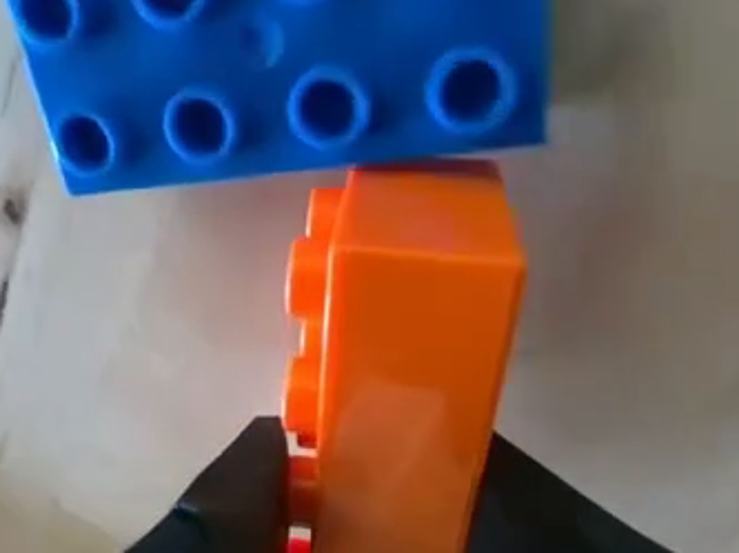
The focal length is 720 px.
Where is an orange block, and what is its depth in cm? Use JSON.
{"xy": [409, 265], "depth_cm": 6.8}
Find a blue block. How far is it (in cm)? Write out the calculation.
Pixel: (251, 47)
Edge pixels: (29, 65), (547, 10)
Size in pixels = √((547 - 29)² + (65 - 10)²) = 521 px
Real size ≈ 6.0 cm
Distance = focal length · real size / size in pixels = 720 · 6.0 / 521 = 8.3 cm
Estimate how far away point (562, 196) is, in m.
0.103
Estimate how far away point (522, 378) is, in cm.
11.8
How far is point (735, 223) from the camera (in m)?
0.099
